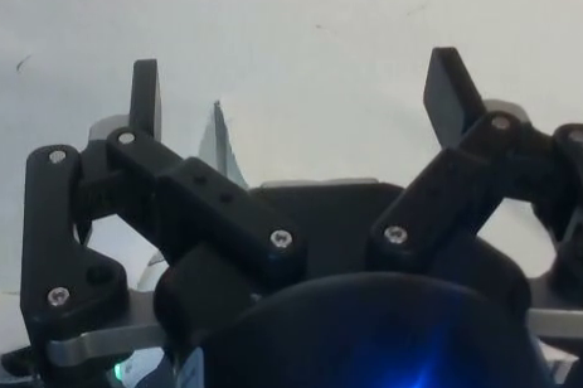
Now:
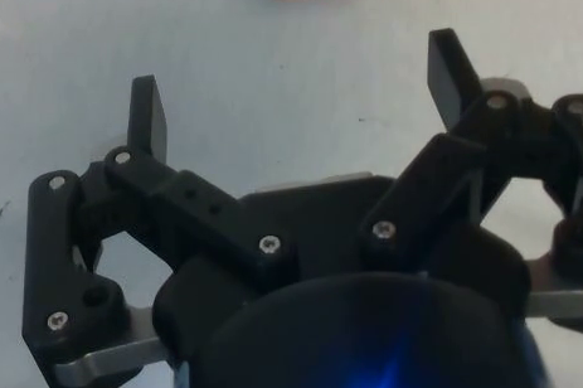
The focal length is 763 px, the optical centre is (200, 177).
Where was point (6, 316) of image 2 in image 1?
out of view
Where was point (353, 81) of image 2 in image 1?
out of view
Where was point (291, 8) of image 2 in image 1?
out of view
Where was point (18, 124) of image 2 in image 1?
out of view
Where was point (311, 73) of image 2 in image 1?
out of view
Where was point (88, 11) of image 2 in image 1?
out of view
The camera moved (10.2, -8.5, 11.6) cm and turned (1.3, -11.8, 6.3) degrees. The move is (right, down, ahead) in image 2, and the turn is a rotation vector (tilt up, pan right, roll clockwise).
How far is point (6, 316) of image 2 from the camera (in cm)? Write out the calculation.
In image 1: out of view, so can't triangulate
Estimated depth ≈ 55.6 cm
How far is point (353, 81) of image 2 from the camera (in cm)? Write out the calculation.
In image 1: out of view, so can't triangulate
Estimated depth ≈ 41.8 cm
